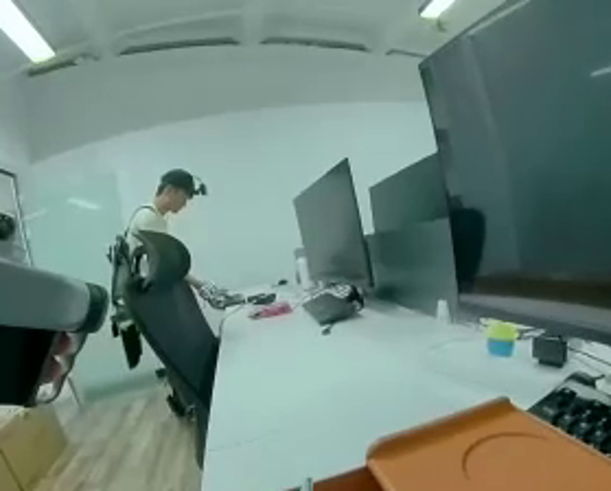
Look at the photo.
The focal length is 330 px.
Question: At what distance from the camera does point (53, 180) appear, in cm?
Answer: 292.7cm

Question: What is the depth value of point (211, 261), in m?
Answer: 3.138m

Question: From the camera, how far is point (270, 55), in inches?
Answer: 141.6in

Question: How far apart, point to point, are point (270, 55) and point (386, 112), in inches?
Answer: 54.6in

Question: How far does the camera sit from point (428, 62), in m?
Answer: 0.447m

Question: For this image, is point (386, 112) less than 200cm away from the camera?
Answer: no

